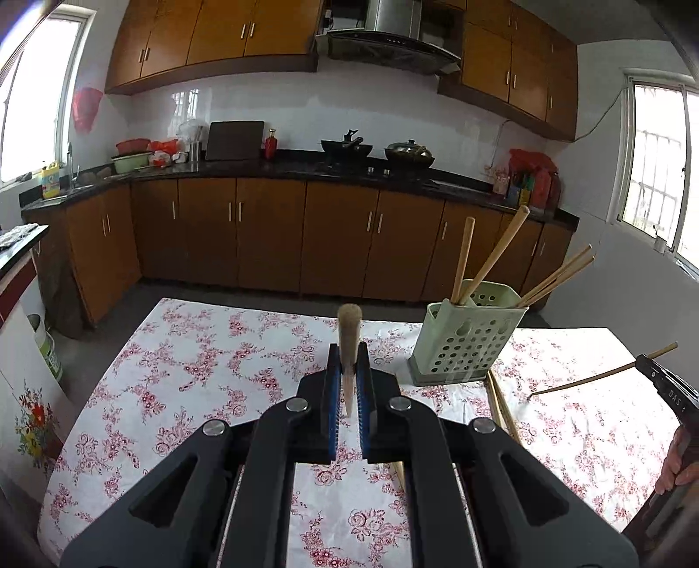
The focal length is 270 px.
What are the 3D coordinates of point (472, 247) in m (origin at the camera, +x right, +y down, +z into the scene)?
(0.755, -0.220, 1.522)

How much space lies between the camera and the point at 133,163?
1326 millimetres

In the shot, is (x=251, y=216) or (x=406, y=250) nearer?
(x=251, y=216)

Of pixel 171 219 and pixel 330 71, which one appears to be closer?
pixel 171 219

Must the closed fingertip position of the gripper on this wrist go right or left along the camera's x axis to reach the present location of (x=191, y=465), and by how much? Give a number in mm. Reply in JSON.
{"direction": "left", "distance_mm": 42}

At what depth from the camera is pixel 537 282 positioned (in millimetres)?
1670

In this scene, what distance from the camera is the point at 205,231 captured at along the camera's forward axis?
137.0 centimetres

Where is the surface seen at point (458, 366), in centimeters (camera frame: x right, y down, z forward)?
(15.6, 11.7, 34.6)

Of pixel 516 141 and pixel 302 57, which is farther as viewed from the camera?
pixel 516 141

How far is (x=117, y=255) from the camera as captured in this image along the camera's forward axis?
1.17m

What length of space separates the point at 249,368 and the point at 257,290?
1389 mm

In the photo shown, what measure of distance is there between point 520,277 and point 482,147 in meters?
1.04

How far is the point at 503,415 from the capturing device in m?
0.31

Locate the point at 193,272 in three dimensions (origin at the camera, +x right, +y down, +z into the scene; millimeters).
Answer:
(-974, -69, 1497)

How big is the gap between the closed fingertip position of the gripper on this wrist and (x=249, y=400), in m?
0.23

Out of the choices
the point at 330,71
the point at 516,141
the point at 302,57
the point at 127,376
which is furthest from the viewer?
the point at 516,141

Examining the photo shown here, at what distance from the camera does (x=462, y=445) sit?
0.07 meters

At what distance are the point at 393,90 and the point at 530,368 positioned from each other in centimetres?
189.2

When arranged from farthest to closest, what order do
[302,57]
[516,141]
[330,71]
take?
[516,141] > [330,71] > [302,57]

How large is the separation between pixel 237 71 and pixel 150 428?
6.702ft

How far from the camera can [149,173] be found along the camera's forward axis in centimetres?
122.7

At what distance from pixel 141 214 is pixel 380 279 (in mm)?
1568

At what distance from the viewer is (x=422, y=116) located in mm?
1623

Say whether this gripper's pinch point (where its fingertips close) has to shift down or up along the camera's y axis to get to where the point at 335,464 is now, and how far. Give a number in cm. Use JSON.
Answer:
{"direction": "down", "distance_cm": 15.4}

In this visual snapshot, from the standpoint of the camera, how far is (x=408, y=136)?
1.69m

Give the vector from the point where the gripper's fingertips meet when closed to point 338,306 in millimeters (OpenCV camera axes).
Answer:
(-60, 100, 1503)

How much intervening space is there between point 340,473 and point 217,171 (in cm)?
146.4
